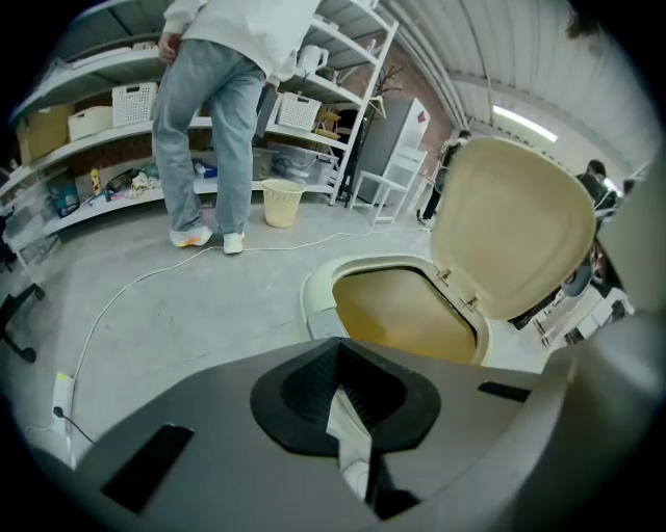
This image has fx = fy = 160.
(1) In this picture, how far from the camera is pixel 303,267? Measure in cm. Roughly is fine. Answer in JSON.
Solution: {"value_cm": 79}
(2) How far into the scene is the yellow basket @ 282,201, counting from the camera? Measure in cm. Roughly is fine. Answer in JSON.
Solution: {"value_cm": 87}
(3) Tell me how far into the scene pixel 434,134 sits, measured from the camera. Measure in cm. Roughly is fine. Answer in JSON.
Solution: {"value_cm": 266}
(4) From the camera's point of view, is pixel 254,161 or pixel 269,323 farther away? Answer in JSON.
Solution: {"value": "pixel 254,161"}
